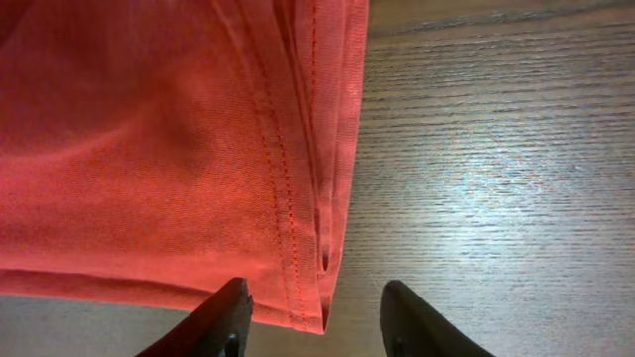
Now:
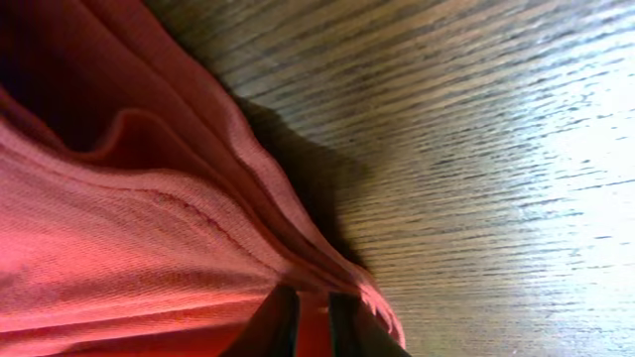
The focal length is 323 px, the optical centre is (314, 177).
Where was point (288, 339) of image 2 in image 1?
on the gripper
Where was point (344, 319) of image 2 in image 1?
on the gripper
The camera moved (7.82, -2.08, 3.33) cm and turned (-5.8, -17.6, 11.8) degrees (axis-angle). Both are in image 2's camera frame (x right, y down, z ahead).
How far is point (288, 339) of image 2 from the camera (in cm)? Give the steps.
Match in image 1: it moves with the camera, so can't triangulate
Depth by eye ≈ 6.1 cm
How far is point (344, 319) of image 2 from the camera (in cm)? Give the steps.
Match in image 1: it moves with the camera, so can't triangulate
Depth by eye ≈ 6.8 cm
